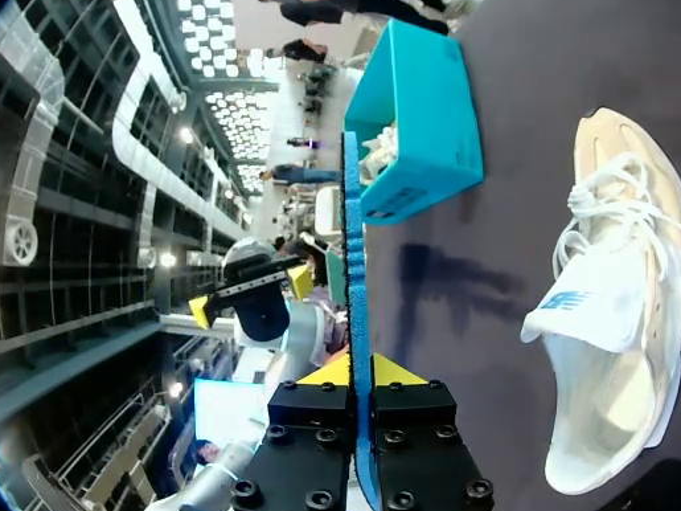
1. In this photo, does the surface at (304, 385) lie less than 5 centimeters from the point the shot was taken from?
nope
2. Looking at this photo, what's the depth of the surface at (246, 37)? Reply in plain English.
Close to 419 centimeters.
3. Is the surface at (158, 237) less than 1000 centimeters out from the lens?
yep
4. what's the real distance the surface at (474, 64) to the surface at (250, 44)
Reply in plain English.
Estimated: 616 centimeters.
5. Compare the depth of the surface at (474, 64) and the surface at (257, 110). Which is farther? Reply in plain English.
The surface at (257, 110), I'd say.
